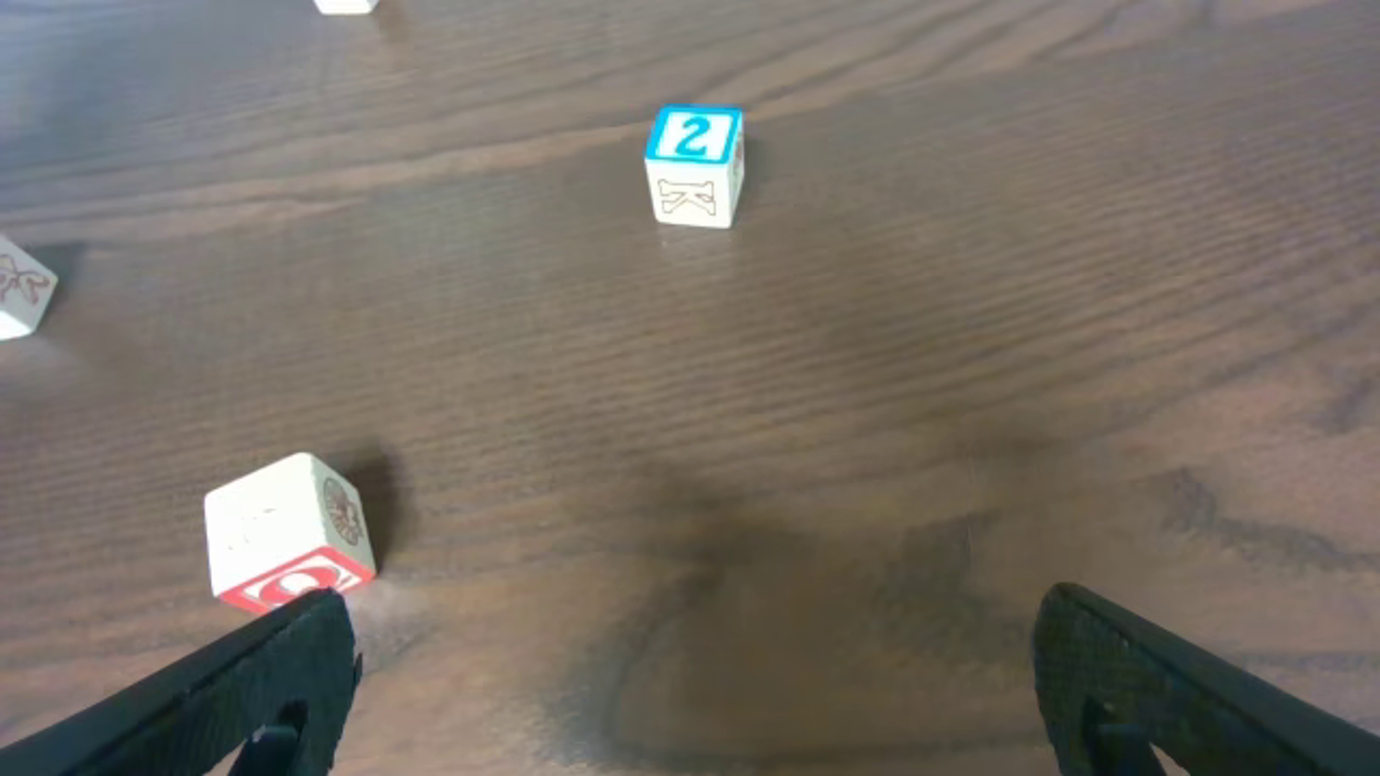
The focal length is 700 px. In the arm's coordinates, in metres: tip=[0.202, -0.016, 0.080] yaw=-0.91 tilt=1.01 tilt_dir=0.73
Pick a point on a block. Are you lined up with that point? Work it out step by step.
Block: at (697, 130)
Where the gripper would land if lowered straight down: (726, 729)
Gap right in the picture ~ -0.003 m
Gap up in the picture ~ 0.182 m
Picture right, in the arm's axes = (cos(yaw), sin(yaw)) = (cos(-0.91), sin(-0.91)) = (0.614, -0.790)
Picture up, in the arm's axes = (-sin(yaw), cos(yaw)) = (0.790, 0.614)
Move = gap right * picture right + gap up * picture up = -0.003 * (0.614, -0.790) + 0.182 * (0.790, 0.614) = (0.142, 0.114) m
Target = tip + move = (0.202, -0.016) + (0.142, 0.114) = (0.344, 0.098) m
Length of the move = sqrt(0.142**2 + 0.114**2) = 0.182 m
Lined up (within 0.02 m)? 0.182 >= 0.02, so no
